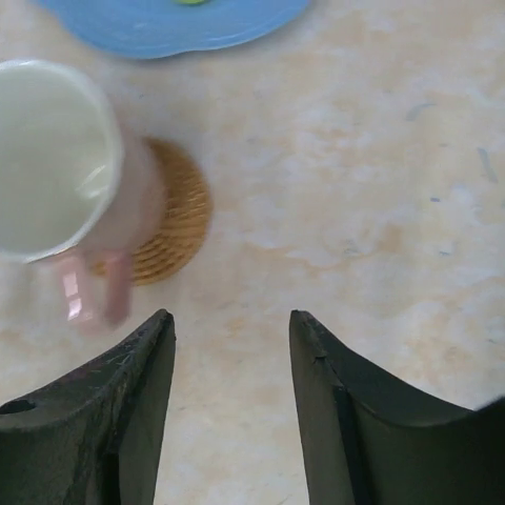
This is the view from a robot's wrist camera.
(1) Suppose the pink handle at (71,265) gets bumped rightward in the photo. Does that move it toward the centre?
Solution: yes
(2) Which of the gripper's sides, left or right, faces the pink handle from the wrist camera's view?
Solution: left
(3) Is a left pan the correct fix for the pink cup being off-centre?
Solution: yes
